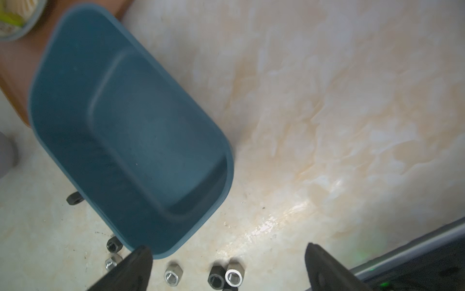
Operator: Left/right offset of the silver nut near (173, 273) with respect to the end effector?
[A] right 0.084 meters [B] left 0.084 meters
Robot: B
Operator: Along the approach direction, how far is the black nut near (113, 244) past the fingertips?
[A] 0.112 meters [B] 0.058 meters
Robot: A
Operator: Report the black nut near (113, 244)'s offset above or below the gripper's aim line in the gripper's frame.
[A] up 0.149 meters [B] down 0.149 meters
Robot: B
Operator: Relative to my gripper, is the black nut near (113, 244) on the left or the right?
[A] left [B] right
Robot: A
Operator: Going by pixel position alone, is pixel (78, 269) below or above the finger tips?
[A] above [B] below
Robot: B
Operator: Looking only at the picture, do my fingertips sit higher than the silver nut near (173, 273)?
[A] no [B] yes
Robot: B
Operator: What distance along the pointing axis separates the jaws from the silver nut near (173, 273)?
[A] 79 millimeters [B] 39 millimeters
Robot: A
